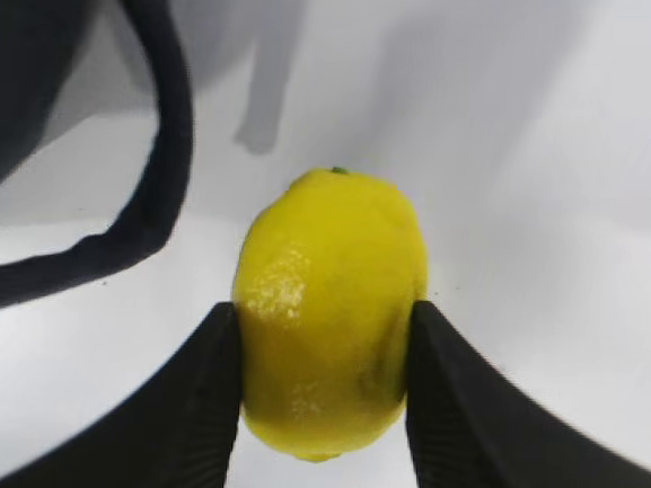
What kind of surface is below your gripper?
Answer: It is a plain, whitish surface.
what depth is point (458,383) at
Answer in a sentence.
Answer: It's 3.4 inches away.
Guess how far the yellow lemon at pixel (330,311) is from the lens. Answer in a sentence.
Answer: It's roughly 4.3 inches from the lens.
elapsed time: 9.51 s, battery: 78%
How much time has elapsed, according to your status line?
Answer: The elapsed time is 9.51 s.
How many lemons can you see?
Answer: Just one.
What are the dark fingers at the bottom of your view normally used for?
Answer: Gripping and holding things.
How far from point (6,446) is the yellow lemon at pixel (330,311)? Answer in a sentence.
Answer: The distance is about 8.0 inches.
